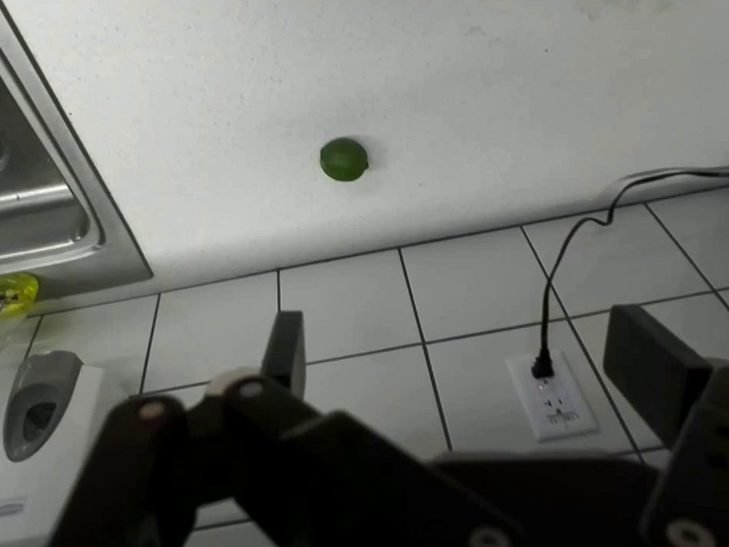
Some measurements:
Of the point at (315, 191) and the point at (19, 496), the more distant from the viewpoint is the point at (315, 191).
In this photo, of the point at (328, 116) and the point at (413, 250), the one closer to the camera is the point at (328, 116).
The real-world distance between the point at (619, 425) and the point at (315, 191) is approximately 50.2 cm.
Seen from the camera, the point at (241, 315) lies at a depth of 87.3 cm.
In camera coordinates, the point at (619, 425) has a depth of 66.9 cm.
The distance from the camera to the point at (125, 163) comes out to 75.7 cm.
